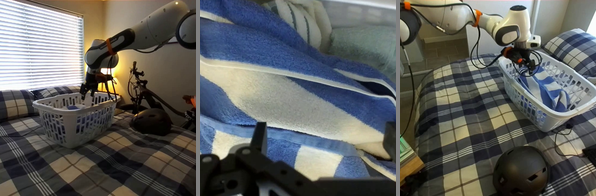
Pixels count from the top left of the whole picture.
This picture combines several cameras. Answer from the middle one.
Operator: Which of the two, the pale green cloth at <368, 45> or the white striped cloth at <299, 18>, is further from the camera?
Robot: The pale green cloth
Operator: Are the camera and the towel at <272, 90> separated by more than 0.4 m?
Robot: No
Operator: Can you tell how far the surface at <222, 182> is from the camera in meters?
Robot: Around 0.108 m
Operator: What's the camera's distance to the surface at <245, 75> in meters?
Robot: Around 0.282 m
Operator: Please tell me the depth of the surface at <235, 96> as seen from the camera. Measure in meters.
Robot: Around 0.296 m
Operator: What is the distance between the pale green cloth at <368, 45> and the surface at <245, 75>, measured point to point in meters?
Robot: Around 0.208 m
